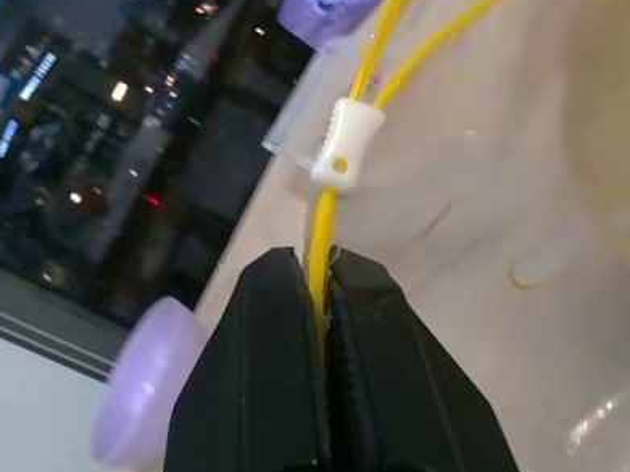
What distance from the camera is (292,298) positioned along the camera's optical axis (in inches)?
3.05

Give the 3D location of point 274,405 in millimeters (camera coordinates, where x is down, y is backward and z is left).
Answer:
(17, -64, 4)

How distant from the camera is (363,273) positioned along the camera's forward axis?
0.280ft

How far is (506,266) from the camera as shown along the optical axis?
0.25 meters

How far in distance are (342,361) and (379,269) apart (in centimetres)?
1.8

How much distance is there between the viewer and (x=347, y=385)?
7.0 centimetres

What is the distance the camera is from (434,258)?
28.6 centimetres

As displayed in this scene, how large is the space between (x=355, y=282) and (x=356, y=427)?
0.067 ft

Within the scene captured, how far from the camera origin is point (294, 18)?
500 mm

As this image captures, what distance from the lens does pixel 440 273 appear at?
0.912 feet

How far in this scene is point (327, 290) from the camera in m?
0.08

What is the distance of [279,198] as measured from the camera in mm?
547

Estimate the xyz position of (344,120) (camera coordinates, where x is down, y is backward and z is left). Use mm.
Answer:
(-17, -91, -4)

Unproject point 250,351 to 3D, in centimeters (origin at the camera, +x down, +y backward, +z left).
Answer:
(1.3, -6.9, 0.7)
